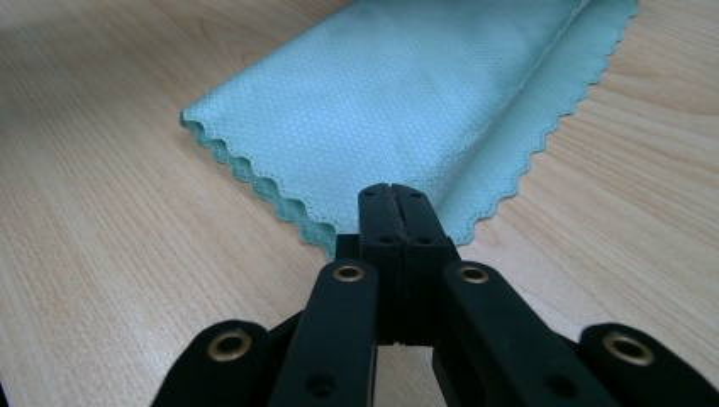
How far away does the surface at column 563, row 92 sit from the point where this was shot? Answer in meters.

0.167 m

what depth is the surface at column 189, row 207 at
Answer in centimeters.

13.6 cm

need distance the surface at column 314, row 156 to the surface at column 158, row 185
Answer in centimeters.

6.2 cm

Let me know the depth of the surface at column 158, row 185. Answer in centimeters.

14.3 cm

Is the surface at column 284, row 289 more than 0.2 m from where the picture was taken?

nope

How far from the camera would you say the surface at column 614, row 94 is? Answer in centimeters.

16.6 cm

